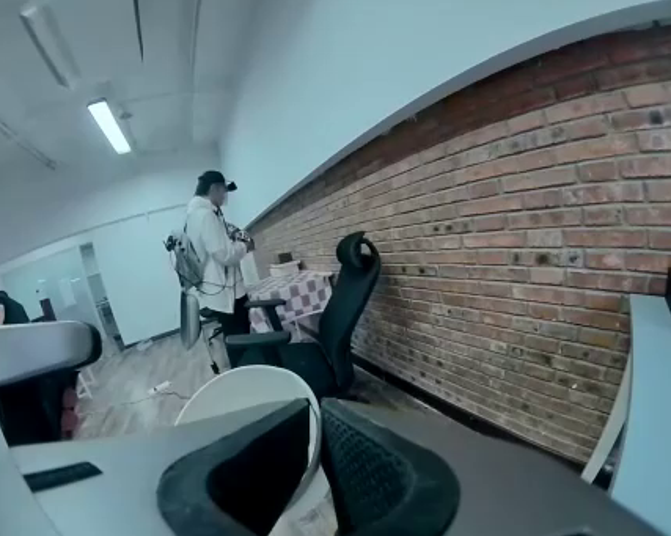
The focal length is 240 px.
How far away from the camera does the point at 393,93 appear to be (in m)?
0.777

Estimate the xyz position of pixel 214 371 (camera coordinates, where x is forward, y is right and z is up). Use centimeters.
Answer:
(205.4, -120.2, -103.6)

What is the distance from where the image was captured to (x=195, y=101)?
244.4 centimetres

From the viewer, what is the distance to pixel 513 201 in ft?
2.209

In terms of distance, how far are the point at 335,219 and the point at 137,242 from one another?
12.038 feet

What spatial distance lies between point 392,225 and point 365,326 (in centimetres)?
74.4

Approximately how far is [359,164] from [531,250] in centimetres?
91.7

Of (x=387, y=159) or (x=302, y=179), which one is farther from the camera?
(x=302, y=179)

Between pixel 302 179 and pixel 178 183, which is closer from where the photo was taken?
pixel 302 179

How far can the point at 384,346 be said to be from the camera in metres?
1.459

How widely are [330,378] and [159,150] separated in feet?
15.025

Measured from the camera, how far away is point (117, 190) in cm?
297.4

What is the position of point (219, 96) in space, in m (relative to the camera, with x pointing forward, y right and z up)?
(2.522, -1.465, 2.272)

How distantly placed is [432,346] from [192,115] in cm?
394.2

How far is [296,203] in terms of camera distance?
2035mm

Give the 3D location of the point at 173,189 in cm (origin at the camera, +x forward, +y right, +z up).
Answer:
(347.6, -276.6, 140.5)

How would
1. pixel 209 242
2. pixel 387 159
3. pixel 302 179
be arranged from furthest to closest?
pixel 302 179
pixel 209 242
pixel 387 159

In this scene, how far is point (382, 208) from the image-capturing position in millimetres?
1187

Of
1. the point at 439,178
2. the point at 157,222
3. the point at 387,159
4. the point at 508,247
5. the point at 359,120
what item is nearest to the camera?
the point at 508,247

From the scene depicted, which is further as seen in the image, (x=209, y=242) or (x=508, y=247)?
(x=209, y=242)

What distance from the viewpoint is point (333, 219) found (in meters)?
1.589

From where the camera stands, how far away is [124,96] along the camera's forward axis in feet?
5.771

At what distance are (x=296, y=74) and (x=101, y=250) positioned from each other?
408.3cm
